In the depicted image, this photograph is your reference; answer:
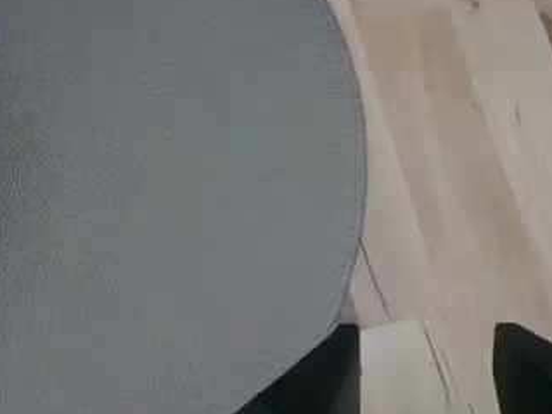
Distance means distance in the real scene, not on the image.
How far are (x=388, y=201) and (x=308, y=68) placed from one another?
7.3 cm

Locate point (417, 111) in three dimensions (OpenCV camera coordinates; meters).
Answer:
(0.065, -0.043, 0.251)

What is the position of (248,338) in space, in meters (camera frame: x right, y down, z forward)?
(-0.010, 0.052, 0.223)

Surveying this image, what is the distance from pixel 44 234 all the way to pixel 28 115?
0.06 meters

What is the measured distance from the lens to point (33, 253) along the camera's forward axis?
243 mm

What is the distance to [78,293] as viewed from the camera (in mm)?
236

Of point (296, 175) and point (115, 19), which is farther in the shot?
point (115, 19)

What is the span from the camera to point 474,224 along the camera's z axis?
0.23m

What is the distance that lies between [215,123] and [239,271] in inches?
2.66

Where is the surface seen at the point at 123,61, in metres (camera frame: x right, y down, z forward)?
(-0.066, -0.064, 0.271)

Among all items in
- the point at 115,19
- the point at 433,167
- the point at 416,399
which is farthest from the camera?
the point at 115,19

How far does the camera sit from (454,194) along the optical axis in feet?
0.77

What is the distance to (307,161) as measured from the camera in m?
0.25

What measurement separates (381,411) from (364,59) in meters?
0.16

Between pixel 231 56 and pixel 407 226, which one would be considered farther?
pixel 231 56

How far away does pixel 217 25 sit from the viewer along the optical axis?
0.27 meters

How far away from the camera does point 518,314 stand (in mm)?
216

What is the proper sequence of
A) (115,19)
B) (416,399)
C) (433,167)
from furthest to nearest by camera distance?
(115,19)
(433,167)
(416,399)

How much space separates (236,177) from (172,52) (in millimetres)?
68

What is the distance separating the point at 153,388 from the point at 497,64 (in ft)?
0.68

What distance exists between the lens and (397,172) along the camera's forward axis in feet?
0.79

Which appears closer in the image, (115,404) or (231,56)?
(115,404)

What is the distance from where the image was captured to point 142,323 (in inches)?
9.01
